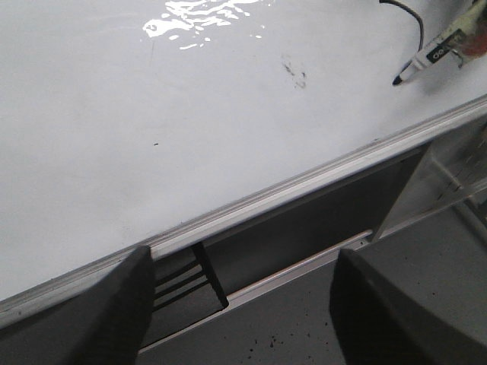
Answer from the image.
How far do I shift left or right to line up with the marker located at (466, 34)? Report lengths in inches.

6.5 inches right

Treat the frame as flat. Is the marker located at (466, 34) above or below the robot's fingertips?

above

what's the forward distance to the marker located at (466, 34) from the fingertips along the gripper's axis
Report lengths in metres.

0.191 metres

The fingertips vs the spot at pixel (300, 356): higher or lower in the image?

higher

